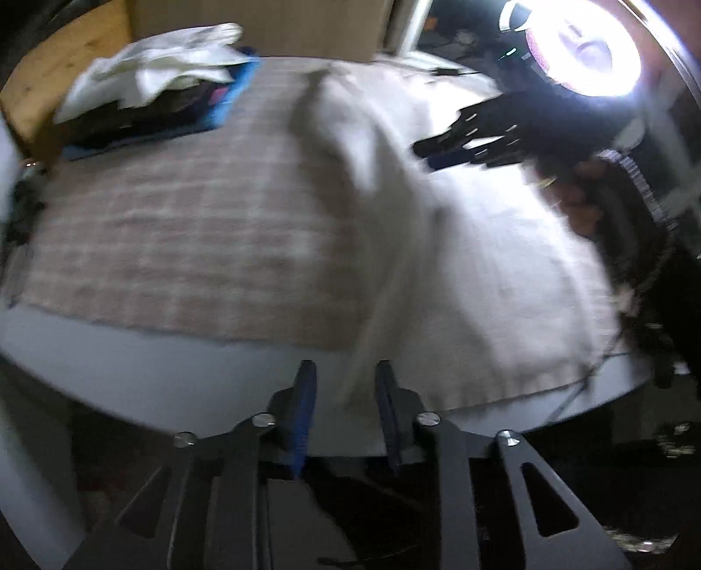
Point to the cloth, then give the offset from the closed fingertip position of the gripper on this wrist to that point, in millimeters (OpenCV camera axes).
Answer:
(175, 228), offset (-148, -91, 64)

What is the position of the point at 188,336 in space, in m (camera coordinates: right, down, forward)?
(-0.113, 0.030, 0.167)

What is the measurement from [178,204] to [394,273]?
0.672 ft

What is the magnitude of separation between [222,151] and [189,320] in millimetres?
181

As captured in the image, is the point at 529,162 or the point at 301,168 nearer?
the point at 529,162

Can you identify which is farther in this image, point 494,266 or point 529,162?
point 494,266

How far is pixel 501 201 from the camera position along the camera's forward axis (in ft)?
0.921

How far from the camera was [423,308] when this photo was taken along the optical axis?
0.205 metres

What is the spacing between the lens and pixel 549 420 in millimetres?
187

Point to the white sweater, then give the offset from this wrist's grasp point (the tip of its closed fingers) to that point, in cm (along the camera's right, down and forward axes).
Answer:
(460, 246), offset (10.8, -8.0, 10.6)

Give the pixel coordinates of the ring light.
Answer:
[583, 48]

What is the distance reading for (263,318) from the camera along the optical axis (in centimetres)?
18.2

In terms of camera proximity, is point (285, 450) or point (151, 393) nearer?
point (285, 450)

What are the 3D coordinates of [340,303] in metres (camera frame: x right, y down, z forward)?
(-0.005, 0.007, 0.196)

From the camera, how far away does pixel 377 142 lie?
0.899 feet

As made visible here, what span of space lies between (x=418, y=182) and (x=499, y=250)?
11.1cm

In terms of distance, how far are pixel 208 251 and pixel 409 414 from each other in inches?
7.33

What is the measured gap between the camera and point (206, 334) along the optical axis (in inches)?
6.70

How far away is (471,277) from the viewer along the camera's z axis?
0.226 m

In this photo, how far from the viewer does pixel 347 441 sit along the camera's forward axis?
0.161 meters
